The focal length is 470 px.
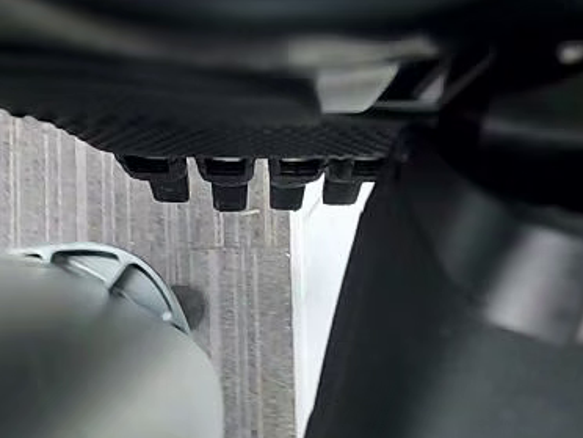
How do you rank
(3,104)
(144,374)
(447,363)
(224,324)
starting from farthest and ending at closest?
1. (224,324)
2. (144,374)
3. (3,104)
4. (447,363)

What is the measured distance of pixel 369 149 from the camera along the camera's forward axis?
74 mm

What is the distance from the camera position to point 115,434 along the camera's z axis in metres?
0.15

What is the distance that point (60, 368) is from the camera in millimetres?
144

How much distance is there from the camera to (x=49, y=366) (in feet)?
0.46

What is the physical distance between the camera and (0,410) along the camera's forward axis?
111 millimetres

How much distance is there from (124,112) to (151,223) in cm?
55.8

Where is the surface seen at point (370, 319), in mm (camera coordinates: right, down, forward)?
(10, 13, 58)

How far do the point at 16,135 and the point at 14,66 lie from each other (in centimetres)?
64.1

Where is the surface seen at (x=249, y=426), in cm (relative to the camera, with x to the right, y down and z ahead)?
(-5.2, 26.3, 56.5)

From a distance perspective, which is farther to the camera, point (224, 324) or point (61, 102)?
point (224, 324)

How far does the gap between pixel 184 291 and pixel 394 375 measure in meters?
0.56

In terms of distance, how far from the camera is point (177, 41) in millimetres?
51

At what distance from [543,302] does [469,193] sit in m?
0.01

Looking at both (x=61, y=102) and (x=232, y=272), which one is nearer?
(x=61, y=102)

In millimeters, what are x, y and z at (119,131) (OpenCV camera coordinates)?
(-27, -14, 74)

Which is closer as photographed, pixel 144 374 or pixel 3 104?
pixel 3 104

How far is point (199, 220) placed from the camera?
607 millimetres

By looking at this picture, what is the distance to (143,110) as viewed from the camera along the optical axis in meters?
0.07

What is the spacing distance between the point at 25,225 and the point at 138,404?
48.4 cm

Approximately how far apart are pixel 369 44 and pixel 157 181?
95 millimetres

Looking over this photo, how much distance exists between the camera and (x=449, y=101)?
0.06 m

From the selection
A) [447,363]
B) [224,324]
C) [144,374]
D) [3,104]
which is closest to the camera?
[447,363]
